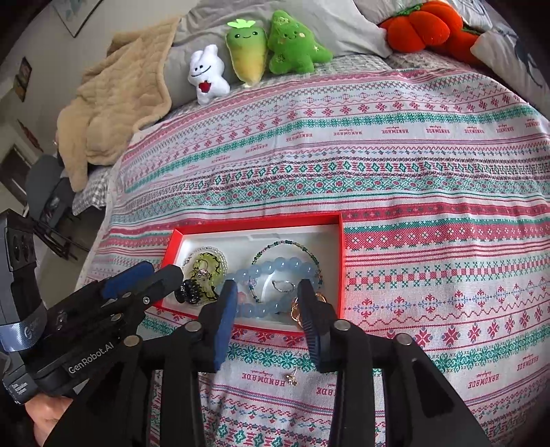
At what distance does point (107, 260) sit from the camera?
1.104 ft

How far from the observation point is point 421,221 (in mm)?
169

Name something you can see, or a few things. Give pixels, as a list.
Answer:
- blue bead bracelet (273, 267)

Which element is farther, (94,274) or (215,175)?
(94,274)

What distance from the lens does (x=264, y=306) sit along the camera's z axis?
0.158 meters

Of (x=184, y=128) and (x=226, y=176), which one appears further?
(x=184, y=128)

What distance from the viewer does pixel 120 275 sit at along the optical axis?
16.3 cm

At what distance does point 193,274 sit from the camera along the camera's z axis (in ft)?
0.674

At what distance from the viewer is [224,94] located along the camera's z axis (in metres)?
0.505

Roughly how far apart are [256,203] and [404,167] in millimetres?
192

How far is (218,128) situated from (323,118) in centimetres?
20.7

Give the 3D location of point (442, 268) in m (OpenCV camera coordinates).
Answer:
(0.155, 0.032, 0.141)

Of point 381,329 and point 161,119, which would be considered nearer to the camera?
point 381,329

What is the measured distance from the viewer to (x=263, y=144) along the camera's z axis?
1.036 feet

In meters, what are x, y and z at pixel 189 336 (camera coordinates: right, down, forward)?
(-0.031, 0.040, 0.071)

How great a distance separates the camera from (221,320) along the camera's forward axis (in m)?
0.082

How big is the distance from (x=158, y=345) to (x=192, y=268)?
15.0 centimetres

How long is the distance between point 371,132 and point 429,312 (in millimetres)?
240
